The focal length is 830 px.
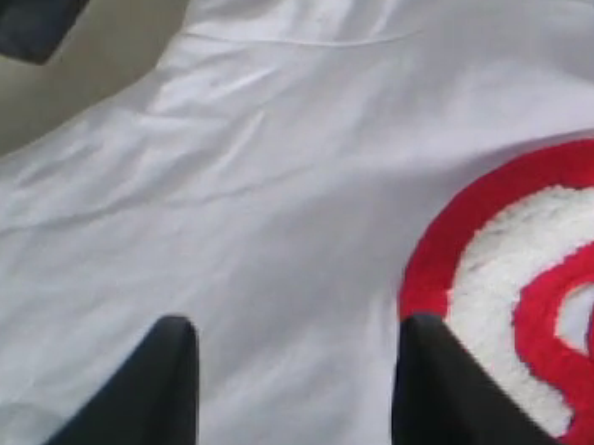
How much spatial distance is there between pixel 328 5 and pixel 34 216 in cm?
9.3

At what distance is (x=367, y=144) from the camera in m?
0.209

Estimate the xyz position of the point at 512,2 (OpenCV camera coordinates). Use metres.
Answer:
(0.053, -0.054, 0.201)

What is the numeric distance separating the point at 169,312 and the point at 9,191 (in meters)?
0.052

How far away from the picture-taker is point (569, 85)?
19.4 centimetres

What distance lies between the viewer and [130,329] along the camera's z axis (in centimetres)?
21.4

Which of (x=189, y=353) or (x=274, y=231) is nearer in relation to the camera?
(x=189, y=353)

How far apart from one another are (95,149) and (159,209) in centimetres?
2.3

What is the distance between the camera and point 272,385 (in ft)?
0.686

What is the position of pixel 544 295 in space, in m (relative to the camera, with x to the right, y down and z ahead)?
(0.060, 0.018, 0.206)

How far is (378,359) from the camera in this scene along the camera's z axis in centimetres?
20.5

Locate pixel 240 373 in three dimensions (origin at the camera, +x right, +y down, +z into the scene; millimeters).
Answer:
(-14, 37, 211)

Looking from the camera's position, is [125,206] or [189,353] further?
[125,206]

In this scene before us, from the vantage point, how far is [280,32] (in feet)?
0.702

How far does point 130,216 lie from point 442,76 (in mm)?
87

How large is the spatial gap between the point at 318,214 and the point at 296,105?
0.095 ft

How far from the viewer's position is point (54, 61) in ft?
0.768

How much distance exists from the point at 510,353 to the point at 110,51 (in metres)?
0.135

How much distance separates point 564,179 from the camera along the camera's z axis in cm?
20.0

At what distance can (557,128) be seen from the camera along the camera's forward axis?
19.8 cm
